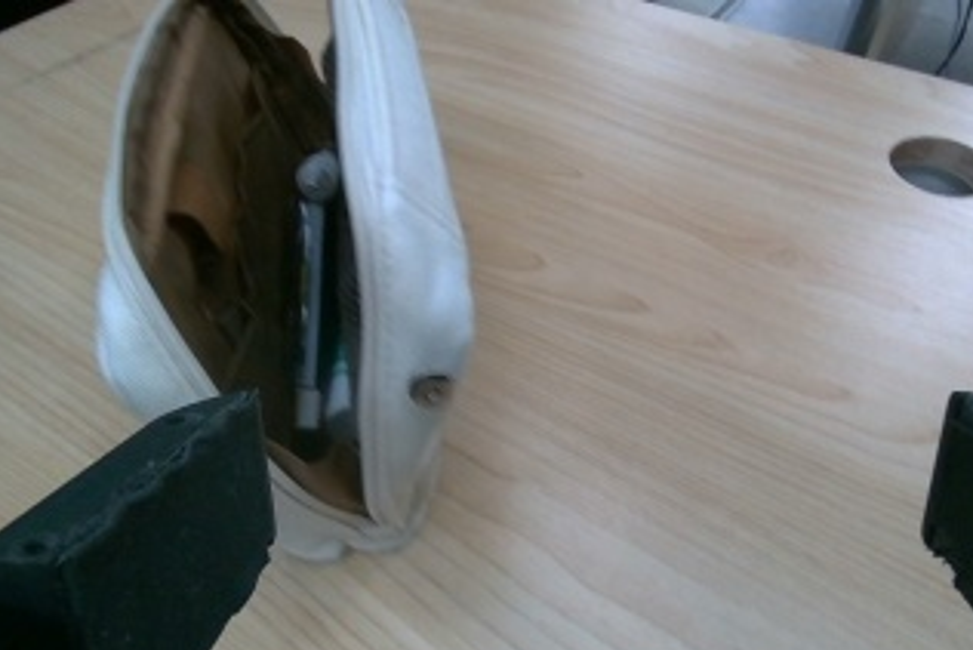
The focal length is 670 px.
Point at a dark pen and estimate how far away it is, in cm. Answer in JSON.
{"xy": [312, 291], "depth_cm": 22.4}
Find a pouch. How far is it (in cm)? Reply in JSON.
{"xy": [398, 278], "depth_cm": 14.7}
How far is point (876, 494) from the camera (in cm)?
22.4
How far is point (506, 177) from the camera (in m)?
0.33
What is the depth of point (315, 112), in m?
0.31
